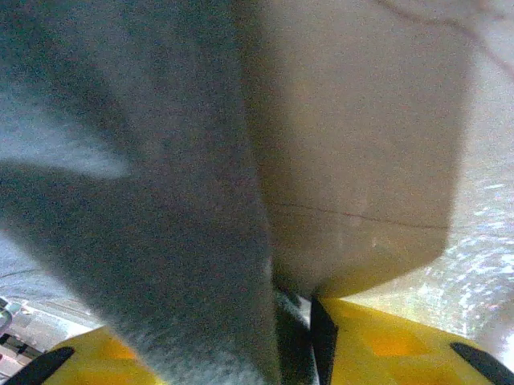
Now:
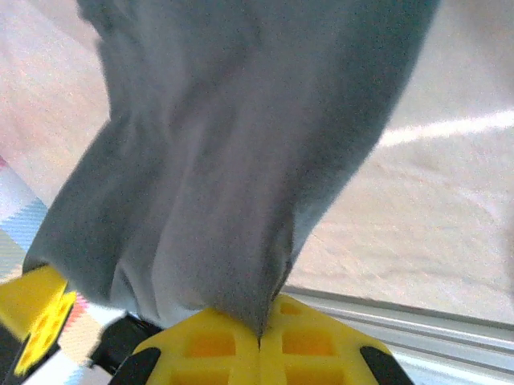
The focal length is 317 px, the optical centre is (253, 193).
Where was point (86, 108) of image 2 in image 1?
out of view
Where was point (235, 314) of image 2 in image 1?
on the gripper
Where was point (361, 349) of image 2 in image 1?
on the gripper
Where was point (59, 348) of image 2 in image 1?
out of view
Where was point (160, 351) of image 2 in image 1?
on the gripper
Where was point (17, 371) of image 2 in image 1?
out of view
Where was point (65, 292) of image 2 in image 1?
moved
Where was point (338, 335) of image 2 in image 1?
on the gripper
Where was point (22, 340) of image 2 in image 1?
out of view
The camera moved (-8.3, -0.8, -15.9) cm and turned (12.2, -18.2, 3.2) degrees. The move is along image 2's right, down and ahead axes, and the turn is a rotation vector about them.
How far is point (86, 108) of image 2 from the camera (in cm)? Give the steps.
Match in image 1: out of view, so can't triangulate
Depth ≈ 33.0 cm
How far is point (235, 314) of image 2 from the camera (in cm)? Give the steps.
Match in image 1: it moves with the camera, so can't triangulate
Depth ≈ 7.7 cm
